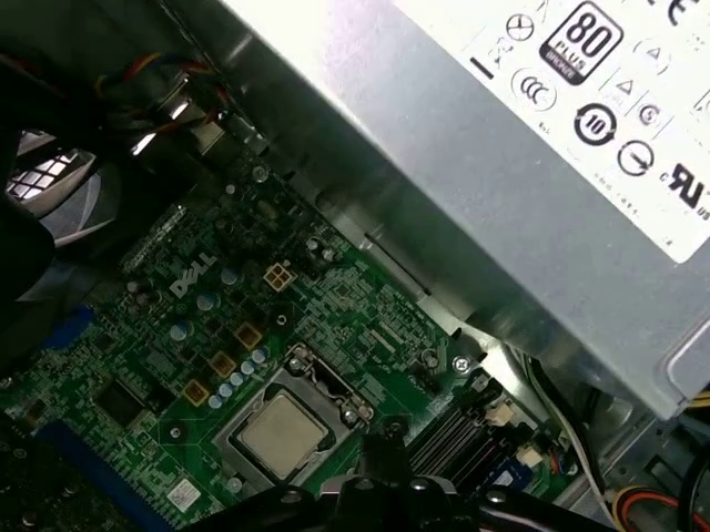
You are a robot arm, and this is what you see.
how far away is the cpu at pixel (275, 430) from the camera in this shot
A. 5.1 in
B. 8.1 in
B. 8.1 in
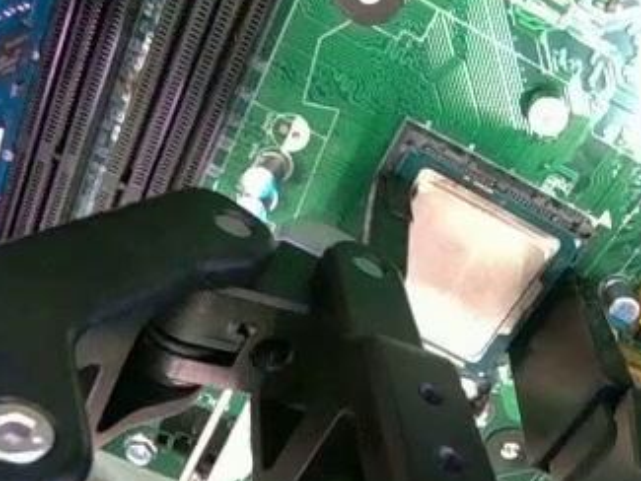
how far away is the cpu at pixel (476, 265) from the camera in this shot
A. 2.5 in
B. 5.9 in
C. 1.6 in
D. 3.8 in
B. 5.9 in
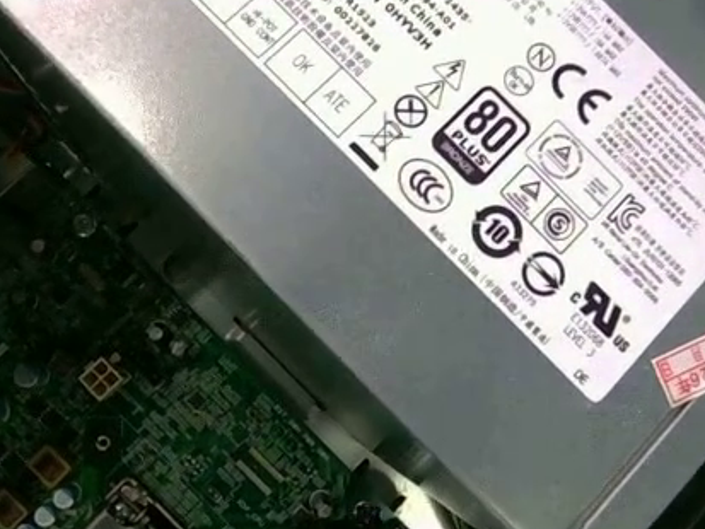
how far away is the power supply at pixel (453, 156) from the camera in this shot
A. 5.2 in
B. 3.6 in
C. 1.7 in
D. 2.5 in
B. 3.6 in
